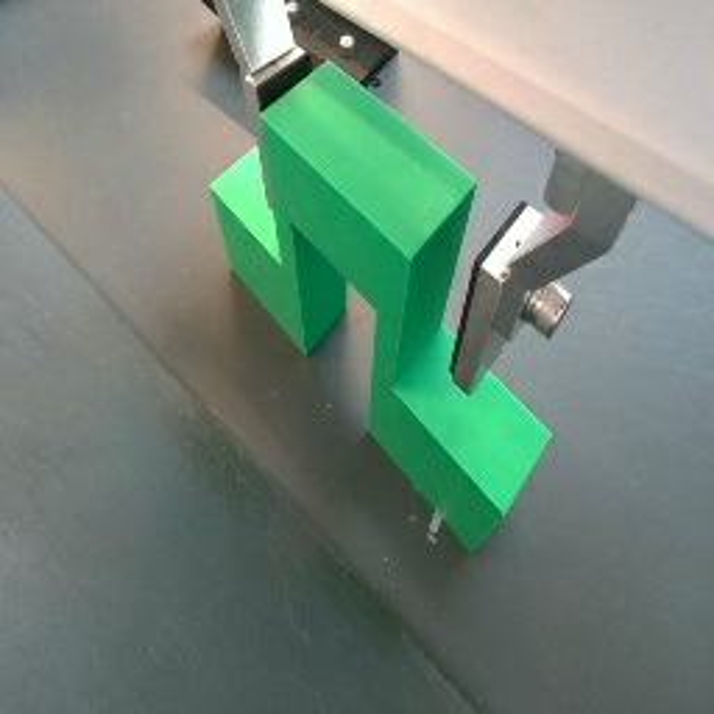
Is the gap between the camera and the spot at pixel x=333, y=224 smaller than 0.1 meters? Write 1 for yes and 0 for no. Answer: 0
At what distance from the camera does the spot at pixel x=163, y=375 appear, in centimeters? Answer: about 19.7 centimeters
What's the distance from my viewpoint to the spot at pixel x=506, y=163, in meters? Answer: about 0.269 meters
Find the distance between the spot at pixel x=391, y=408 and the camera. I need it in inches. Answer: about 6.6 inches
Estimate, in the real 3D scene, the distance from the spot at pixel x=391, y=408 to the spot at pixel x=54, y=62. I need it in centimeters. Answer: about 31.6 centimeters
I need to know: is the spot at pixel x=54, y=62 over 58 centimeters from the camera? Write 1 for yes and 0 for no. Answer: 0
